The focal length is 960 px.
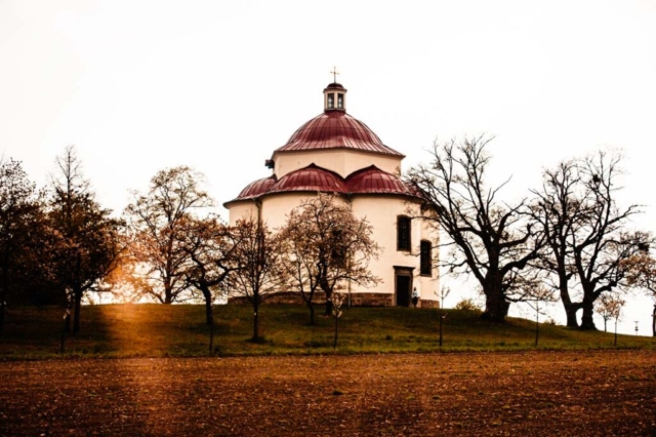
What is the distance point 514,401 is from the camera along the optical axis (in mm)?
22047

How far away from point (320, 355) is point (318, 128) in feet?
110

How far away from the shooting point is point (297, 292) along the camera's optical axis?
59062mm

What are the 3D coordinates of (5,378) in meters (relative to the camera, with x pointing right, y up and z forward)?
(-9.26, -4.58, 27.44)

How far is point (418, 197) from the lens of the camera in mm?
57281

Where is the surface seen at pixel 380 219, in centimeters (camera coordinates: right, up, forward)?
(340, -3, 6159)

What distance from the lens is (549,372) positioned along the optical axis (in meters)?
28.3

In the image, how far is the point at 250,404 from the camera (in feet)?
71.3

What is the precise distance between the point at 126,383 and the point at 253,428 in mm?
8269

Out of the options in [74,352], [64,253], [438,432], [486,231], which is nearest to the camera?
[438,432]

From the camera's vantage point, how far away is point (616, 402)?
21.6 meters

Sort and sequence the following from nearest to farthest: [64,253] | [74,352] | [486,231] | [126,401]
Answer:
[126,401] → [74,352] → [64,253] → [486,231]

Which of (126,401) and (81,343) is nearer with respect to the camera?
(126,401)

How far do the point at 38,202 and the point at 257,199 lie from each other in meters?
20.7

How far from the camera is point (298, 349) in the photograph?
127 feet

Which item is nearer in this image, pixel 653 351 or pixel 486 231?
pixel 653 351

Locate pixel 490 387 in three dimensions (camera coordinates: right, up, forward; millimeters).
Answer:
(4208, -4367, 24734)

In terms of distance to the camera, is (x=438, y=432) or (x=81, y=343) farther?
(x=81, y=343)

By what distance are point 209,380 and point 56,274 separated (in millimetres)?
21294

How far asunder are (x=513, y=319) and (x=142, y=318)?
21.4 m

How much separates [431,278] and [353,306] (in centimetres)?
722

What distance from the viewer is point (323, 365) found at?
31.3 m

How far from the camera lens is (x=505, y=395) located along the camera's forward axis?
2306 centimetres
